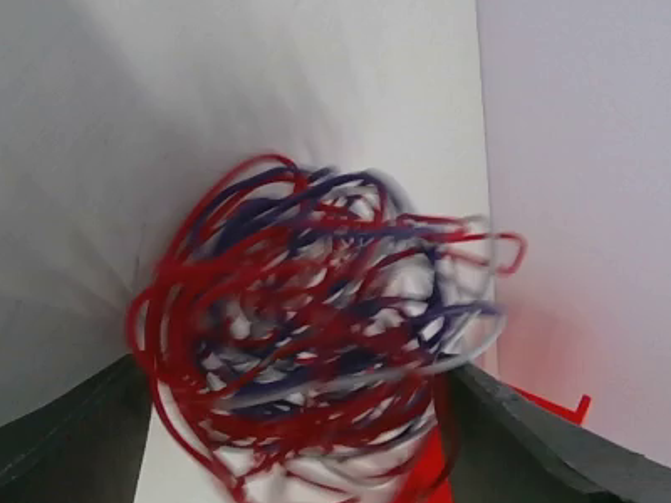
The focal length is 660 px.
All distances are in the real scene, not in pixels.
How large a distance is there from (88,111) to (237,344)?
56mm

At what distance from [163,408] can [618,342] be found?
33.4cm

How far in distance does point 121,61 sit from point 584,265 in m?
0.304

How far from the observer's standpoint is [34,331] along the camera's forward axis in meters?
0.127

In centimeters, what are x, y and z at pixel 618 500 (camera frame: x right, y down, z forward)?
(2.9, 2.6, 6.8)

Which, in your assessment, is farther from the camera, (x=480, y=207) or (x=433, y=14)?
(x=480, y=207)

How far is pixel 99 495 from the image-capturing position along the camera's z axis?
0.346 ft

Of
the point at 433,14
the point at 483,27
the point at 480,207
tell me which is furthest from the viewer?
the point at 480,207

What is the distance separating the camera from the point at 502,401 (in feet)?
0.361

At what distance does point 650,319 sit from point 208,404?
12.47 inches

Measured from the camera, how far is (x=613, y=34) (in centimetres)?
24.6

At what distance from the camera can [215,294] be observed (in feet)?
0.464

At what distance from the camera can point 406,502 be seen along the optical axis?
0.396 meters

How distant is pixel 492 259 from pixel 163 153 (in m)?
0.293

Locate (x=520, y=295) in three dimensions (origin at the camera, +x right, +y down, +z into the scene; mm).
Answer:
(118, 29, 429)

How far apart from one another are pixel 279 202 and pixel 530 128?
0.172 meters

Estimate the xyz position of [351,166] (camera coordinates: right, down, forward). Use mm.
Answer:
(5, -28, 221)

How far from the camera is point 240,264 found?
0.150 meters

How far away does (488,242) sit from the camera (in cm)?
39.0

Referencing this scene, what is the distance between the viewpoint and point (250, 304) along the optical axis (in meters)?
0.142

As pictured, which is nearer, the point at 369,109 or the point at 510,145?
the point at 369,109

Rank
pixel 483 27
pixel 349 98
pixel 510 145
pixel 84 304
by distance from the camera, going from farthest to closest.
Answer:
pixel 510 145
pixel 483 27
pixel 349 98
pixel 84 304

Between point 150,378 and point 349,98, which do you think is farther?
point 349,98
